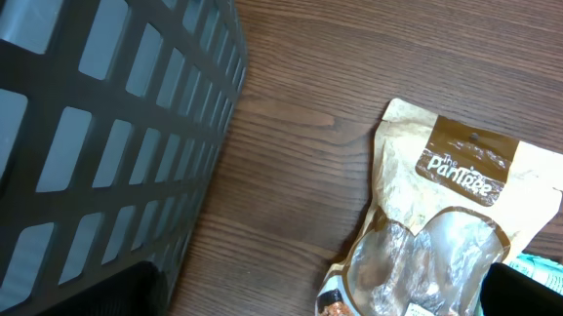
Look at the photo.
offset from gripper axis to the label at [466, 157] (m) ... right 0.128 / down 0.035
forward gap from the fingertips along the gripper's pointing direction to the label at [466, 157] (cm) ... 16.9
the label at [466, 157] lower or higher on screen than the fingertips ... higher
